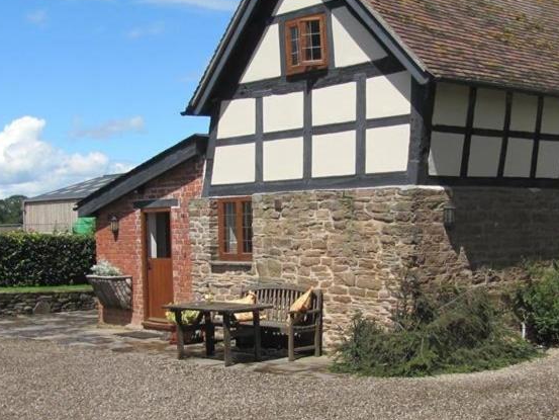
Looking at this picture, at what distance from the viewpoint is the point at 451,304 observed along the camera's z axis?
13.0 m

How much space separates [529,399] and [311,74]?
7.03 m

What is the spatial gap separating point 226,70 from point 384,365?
680 cm

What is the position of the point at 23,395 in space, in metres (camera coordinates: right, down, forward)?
(-3.28, 2.38, 10.90)

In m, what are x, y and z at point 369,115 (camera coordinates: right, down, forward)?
(1.42, -1.49, 14.11)

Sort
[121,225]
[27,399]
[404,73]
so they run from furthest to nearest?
1. [121,225]
2. [404,73]
3. [27,399]

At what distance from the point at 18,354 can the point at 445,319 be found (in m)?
7.11

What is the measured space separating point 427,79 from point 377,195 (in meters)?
1.90

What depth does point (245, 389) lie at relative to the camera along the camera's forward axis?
1101 cm

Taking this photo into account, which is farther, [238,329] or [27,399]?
[238,329]

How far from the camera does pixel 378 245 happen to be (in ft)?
44.5

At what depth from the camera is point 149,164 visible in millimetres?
18066

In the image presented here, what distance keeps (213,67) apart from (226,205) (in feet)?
8.55

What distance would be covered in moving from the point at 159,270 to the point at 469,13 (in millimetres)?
7953

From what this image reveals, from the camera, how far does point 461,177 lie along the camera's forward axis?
1408cm

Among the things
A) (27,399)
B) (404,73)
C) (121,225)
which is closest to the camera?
(27,399)

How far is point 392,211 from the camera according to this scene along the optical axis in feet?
43.8

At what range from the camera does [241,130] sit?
1622 cm

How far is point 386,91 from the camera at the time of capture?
1386 cm

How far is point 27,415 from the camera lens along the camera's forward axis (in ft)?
31.7

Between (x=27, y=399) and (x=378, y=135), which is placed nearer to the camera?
(x=27, y=399)

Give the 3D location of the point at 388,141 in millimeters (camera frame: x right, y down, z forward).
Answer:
(1682, -1064, 13774)

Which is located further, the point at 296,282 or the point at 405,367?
the point at 296,282
